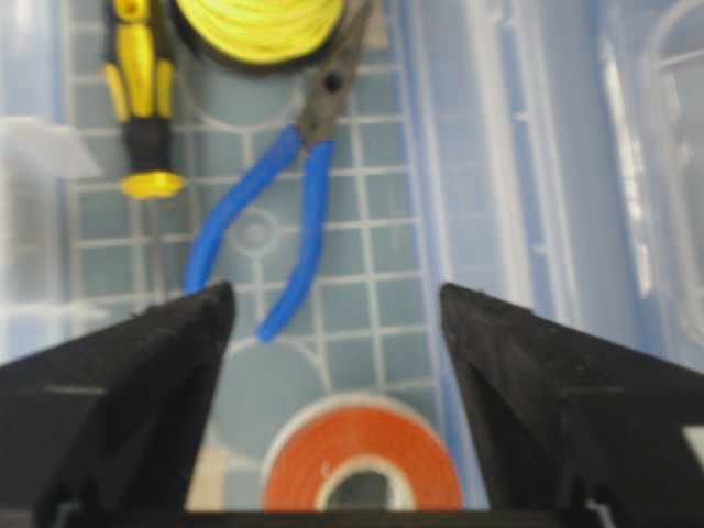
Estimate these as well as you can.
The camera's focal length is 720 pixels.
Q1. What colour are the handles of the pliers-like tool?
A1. Blue

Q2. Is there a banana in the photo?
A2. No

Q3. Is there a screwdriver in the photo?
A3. Yes, there is a screwdriver near the upper left.

Q4. So how far away from us is the red tape roll near (x=359, y=466) in this picture in cm?
A4. approximately 29.9 cm

Q5. is the camera less than 20 cm away from the spot at (x=24, y=99)
A5. no

